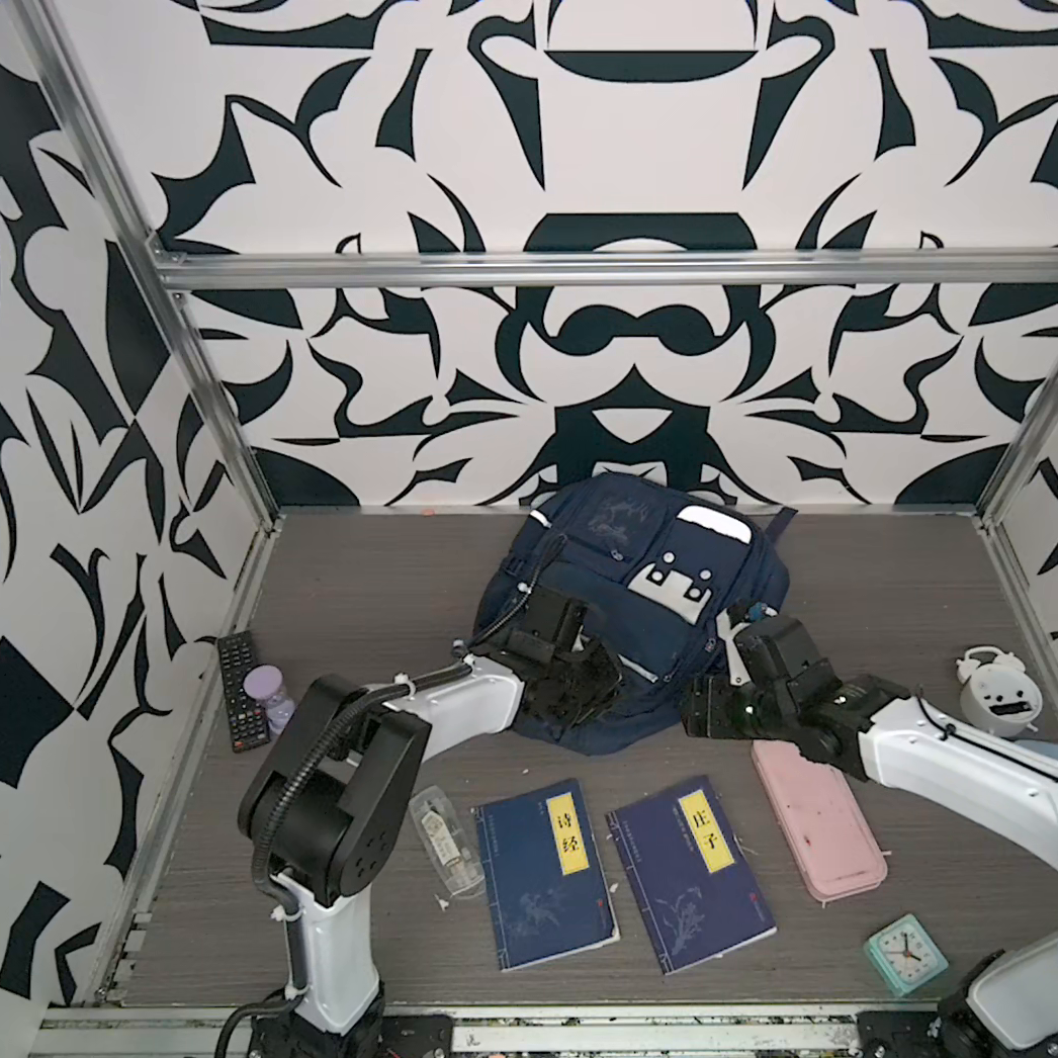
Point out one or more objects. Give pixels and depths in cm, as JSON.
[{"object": "black remote control", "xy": [237, 650], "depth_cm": 104.0}, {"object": "aluminium frame rail", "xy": [94, 1056], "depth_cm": 76.8}, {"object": "clear plastic pen box", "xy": [457, 863], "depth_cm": 86.6}, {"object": "green square alarm clock", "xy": [904, 951], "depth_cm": 80.4}]
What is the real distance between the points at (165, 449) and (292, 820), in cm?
71.3
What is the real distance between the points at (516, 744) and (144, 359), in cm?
70.6
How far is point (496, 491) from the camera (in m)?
1.265
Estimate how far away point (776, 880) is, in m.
0.872
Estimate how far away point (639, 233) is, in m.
0.955
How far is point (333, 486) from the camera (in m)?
1.242
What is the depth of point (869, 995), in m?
0.797
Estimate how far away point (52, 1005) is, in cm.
79.1
